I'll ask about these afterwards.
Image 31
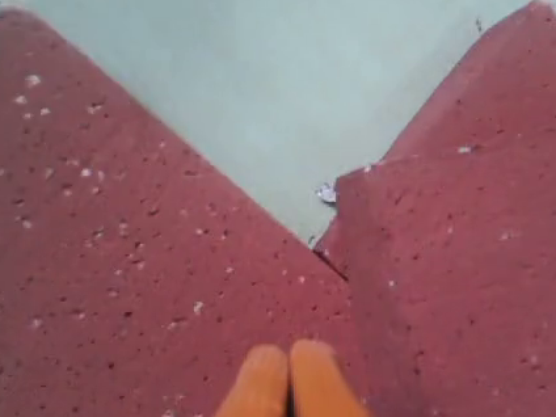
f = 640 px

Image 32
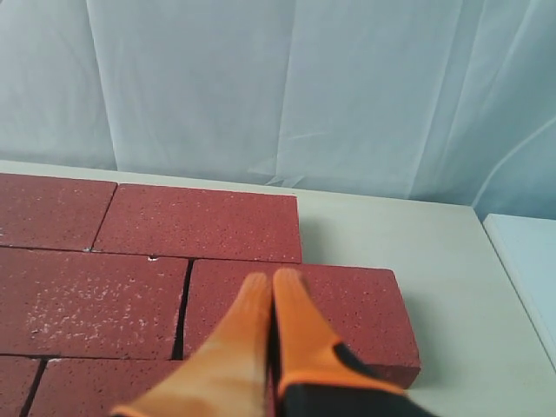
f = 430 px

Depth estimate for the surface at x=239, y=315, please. 0.091 m
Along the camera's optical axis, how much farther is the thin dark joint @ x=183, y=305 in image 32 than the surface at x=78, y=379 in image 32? 0.072 m
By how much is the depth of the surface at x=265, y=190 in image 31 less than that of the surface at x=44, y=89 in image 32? 0.347 m
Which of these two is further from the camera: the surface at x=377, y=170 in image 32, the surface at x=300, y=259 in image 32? the surface at x=377, y=170 in image 32
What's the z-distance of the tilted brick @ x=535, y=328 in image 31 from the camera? 0.170 m
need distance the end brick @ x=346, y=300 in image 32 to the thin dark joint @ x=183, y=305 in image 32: 0.174 m
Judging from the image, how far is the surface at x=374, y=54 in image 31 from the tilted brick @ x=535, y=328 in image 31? 0.133 m
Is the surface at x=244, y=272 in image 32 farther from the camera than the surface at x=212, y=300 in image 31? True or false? true
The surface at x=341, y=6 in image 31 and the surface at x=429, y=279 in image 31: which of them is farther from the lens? the surface at x=341, y=6 in image 31
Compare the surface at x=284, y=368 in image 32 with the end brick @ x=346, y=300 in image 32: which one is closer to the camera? the surface at x=284, y=368 in image 32
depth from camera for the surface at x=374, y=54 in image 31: 0.260 m
